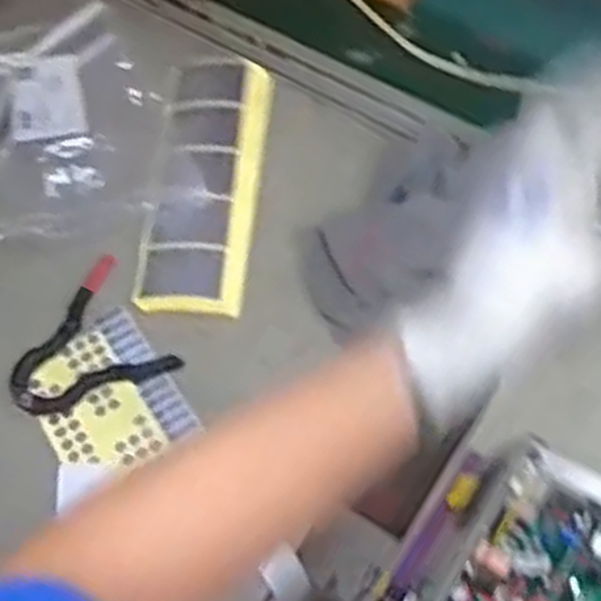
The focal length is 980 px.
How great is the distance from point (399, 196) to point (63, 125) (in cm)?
31.4

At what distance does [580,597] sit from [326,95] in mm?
621

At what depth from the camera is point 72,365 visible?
2.719 feet

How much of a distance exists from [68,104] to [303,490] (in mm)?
620

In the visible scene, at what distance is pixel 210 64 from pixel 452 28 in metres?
0.243

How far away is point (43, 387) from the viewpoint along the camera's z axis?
0.816 metres

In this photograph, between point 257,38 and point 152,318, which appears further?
point 257,38

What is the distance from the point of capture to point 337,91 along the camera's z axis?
1.006 metres

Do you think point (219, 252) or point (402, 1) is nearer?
point (219, 252)

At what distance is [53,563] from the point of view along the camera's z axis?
0.402 metres

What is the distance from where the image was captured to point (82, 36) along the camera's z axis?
3.203ft

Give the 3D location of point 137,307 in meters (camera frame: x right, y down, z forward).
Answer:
(-0.141, 0.007, 0.857)

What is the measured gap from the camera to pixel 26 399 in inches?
31.85

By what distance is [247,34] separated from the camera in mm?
1023

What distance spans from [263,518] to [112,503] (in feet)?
0.209

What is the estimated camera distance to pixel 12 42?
1010 millimetres

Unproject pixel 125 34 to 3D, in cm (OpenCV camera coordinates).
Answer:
(-16.9, -25.6, 98.4)

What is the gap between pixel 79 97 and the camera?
935 millimetres

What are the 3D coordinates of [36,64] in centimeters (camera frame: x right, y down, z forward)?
(-24.6, -21.8, 94.7)

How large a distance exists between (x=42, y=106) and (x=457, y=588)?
61.9cm
